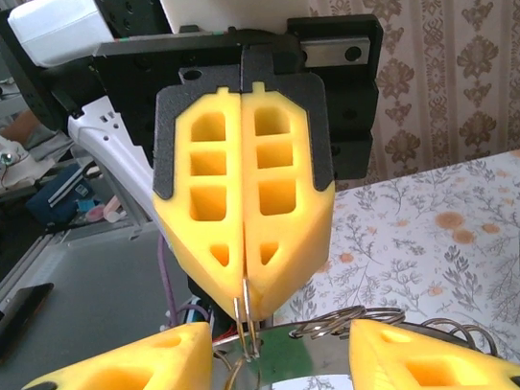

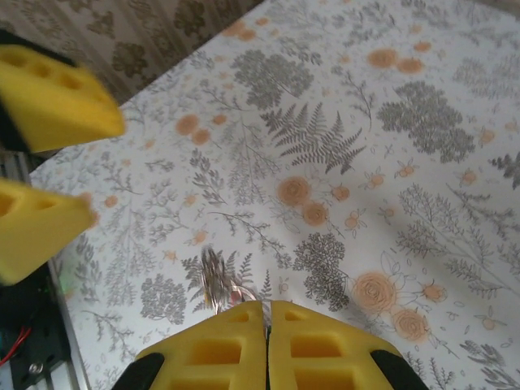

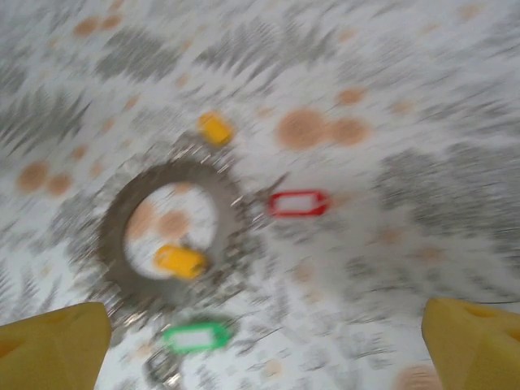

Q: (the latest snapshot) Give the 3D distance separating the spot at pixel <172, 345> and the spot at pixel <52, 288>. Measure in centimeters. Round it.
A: about 13 cm
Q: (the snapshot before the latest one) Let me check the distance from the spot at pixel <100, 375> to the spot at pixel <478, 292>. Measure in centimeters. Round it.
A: about 40 cm
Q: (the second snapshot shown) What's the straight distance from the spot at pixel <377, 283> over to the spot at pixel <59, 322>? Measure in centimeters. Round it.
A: about 39 cm
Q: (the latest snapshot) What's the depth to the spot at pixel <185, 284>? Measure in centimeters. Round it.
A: about 25 cm
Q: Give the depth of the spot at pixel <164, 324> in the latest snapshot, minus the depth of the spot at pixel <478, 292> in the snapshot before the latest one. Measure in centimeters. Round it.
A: -5 cm
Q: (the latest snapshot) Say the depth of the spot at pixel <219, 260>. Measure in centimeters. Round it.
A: about 25 cm
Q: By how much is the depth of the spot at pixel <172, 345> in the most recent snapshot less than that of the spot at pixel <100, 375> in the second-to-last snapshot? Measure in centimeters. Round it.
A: 12 cm
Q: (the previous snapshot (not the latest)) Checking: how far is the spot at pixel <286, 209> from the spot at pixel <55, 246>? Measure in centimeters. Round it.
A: about 28 cm
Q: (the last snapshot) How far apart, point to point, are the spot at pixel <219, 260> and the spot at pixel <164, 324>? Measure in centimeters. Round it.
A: about 6 cm
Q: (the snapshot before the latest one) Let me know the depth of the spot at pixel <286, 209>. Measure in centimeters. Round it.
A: about 38 cm
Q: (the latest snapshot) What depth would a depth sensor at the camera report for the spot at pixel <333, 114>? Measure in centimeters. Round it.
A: about 29 cm
